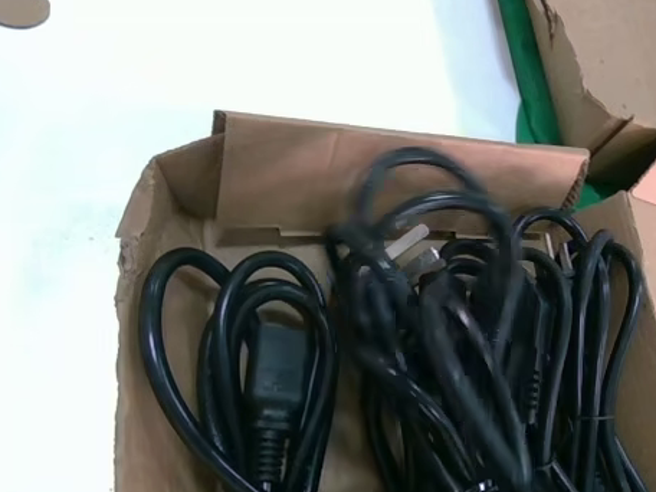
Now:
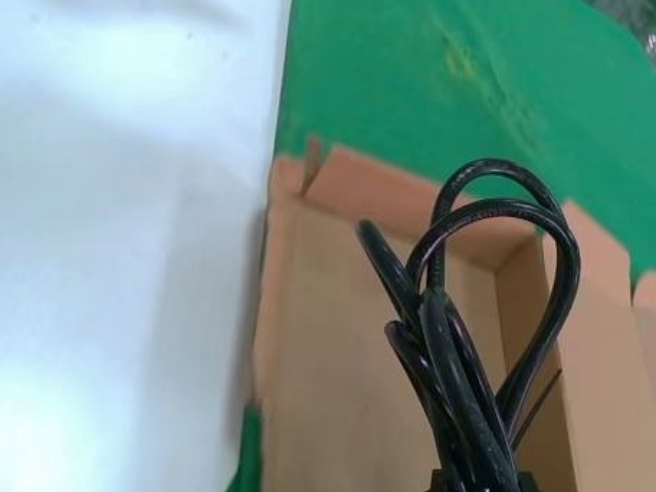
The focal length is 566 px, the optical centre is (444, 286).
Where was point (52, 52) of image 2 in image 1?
out of view
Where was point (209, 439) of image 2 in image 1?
[494, 75]
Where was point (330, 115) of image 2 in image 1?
out of view
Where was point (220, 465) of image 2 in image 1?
[509, 93]
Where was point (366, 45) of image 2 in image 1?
out of view
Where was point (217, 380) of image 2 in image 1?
[486, 33]
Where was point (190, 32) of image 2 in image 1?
out of view
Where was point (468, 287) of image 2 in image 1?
out of view
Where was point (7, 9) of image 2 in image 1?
out of view
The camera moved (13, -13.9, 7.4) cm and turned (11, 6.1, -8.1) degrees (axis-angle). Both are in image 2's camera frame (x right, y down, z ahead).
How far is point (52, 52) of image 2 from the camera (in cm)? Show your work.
In image 1: out of view, so can't triangulate
Depth by eye ≈ 34.4 cm
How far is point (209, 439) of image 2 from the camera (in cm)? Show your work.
In image 1: (494, 75)
Lens distortion: small
With the camera's turn undone = (494, 75) rotated by (-11, -6.1, 8.1) degrees = (453, 197)
Shift in x = 453 - 209 = 244 px
Pixels from centre = 453 - 444 = 9 px
Depth = (focal length × move right - pixels from centre × move ahead) / shift = (566 × 13 - 9 × 7.4) / 244 = (7358 - 66.6) / 244 = 7291.4 / 244 = 29.9 cm
